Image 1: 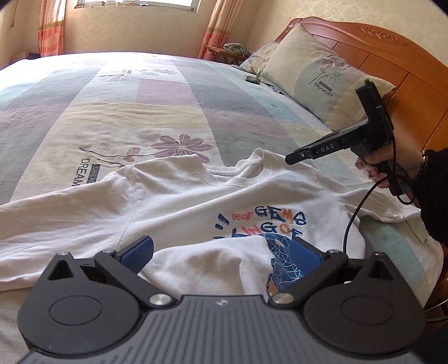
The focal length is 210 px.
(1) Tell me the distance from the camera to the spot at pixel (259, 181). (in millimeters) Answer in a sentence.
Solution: The distance from the camera to the spot at pixel (259, 181) is 328 millimeters.
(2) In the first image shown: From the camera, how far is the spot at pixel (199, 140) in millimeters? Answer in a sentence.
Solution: The image puts the spot at pixel (199, 140) at a depth of 401 millimeters.
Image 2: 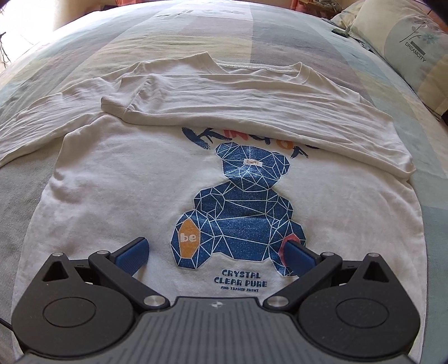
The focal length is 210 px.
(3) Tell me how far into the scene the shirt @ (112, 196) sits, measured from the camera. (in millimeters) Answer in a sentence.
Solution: The distance from the camera to the shirt @ (112, 196) is 164 millimeters.
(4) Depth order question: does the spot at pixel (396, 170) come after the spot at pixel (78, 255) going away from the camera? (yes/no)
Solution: yes
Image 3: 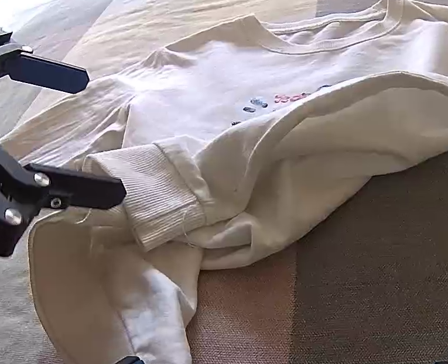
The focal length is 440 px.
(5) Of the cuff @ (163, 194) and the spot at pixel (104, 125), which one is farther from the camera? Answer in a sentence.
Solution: For the spot at pixel (104, 125) versus the cuff @ (163, 194), the deeper object is the spot at pixel (104, 125).
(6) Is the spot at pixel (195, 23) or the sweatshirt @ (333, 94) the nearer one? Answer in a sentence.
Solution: In the depth comparison of the spot at pixel (195, 23) and the sweatshirt @ (333, 94), the closer one is the sweatshirt @ (333, 94).
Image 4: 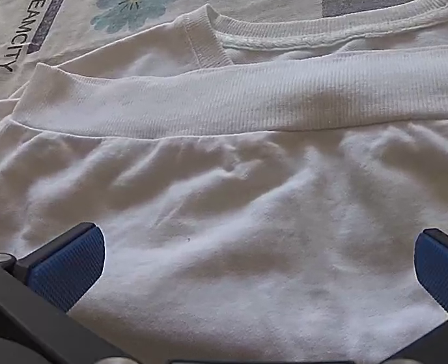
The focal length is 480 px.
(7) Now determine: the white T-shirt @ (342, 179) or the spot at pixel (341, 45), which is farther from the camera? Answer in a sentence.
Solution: Out of the white T-shirt @ (342, 179) and the spot at pixel (341, 45), the one further from the camera is the spot at pixel (341, 45).
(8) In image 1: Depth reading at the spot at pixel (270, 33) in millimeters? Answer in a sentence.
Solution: Measured from the camera, the spot at pixel (270, 33) is 1641 millimeters away.
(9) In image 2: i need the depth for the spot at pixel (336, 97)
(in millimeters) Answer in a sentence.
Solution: The range from the camera to the spot at pixel (336, 97) is 250 millimeters.
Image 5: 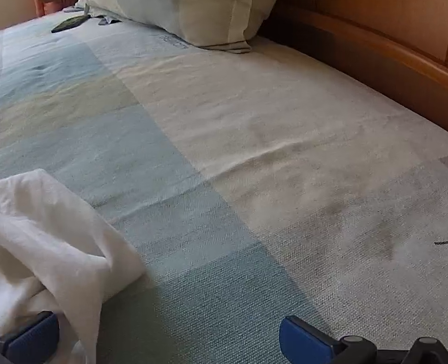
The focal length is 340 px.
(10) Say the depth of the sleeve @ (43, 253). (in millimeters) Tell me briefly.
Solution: The sleeve @ (43, 253) lies at roughly 132 millimeters from the camera.
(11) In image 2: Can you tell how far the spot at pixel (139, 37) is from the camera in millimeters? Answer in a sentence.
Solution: The z-distance from the camera to the spot at pixel (139, 37) is 367 millimeters.
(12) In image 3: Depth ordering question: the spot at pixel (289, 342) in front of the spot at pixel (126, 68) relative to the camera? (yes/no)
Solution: yes
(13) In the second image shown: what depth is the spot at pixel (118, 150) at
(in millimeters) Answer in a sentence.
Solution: The range from the camera to the spot at pixel (118, 150) is 190 millimeters.
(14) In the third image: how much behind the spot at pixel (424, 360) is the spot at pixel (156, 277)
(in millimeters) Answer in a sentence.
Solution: The distance from the camera to the spot at pixel (156, 277) exceeds that to the spot at pixel (424, 360) by 50 millimeters.
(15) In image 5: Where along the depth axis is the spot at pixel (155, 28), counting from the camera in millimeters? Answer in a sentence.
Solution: The camera's distance to the spot at pixel (155, 28) comes out to 678 millimeters.
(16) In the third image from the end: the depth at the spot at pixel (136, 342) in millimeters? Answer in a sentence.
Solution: Along the camera's viewing axis, the spot at pixel (136, 342) is 219 millimeters out.
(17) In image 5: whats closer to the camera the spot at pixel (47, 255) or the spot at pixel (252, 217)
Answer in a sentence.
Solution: Between the spot at pixel (252, 217) and the spot at pixel (47, 255), the nearer to the camera turns out to be the spot at pixel (47, 255).
